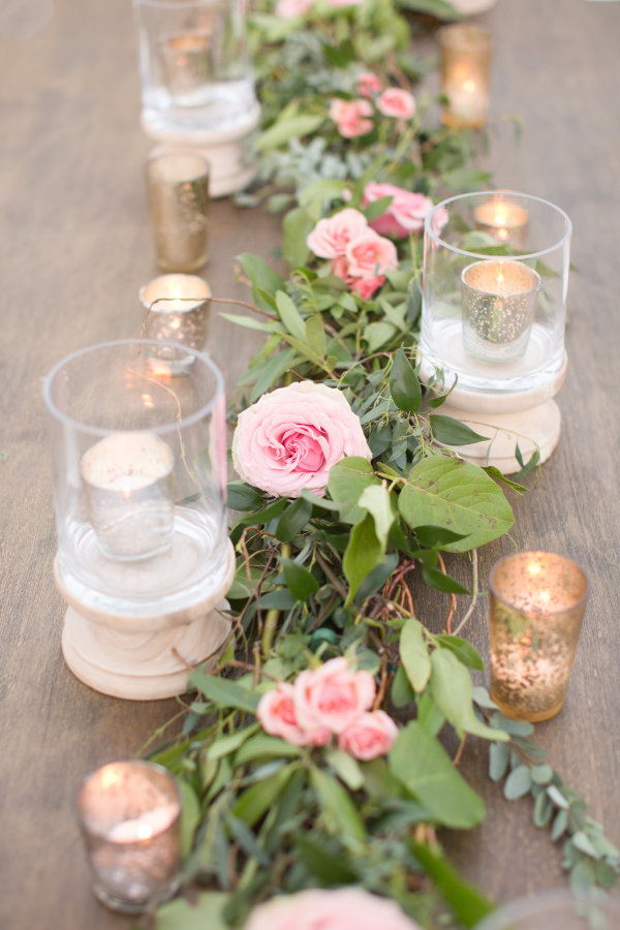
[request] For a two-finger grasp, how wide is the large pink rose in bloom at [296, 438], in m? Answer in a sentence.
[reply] Edge to edge, the large pink rose in bloom at [296, 438] spans 0.084 meters.
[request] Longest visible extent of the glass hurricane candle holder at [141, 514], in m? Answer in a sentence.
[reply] End to end, the glass hurricane candle holder at [141, 514] spans about 0.211 meters.
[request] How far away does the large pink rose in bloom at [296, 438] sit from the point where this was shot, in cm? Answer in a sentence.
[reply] The z-distance from the camera to the large pink rose in bloom at [296, 438] is 96.0 centimeters.
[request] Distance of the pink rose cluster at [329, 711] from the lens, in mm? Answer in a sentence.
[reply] The pink rose cluster at [329, 711] lies at roughly 797 millimeters from the camera.
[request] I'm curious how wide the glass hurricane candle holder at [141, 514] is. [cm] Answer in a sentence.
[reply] The true width of the glass hurricane candle holder at [141, 514] is 9.9 centimeters.
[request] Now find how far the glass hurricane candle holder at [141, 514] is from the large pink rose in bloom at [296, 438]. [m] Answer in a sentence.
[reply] The Euclidean distance from the large pink rose in bloom at [296, 438] to the glass hurricane candle holder at [141, 514] measures 0.130 meters.
